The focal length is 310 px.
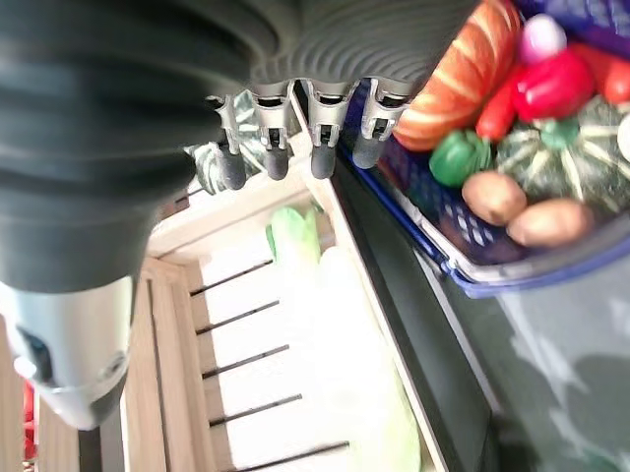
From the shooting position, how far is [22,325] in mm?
56

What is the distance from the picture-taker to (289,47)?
0.065m

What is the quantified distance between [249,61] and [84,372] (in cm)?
7.1

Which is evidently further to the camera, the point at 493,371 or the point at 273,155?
the point at 493,371

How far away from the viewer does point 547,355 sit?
1.996 feet

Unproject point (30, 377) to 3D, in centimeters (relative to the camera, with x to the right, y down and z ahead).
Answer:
(-5.3, 2.5, 6.0)

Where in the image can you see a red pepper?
(551,84)

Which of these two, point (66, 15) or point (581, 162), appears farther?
point (581, 162)

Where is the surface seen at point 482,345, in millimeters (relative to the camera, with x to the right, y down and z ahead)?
(391, 203, 668)

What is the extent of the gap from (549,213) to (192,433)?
585 millimetres

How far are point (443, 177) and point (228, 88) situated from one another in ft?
1.548

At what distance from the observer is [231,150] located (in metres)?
0.144

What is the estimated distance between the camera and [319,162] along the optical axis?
173 millimetres

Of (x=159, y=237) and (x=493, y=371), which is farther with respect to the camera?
(x=493, y=371)

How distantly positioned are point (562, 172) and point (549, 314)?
0.322m

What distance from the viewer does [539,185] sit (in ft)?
1.350

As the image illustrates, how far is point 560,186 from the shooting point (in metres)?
0.399

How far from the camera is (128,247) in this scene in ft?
0.193
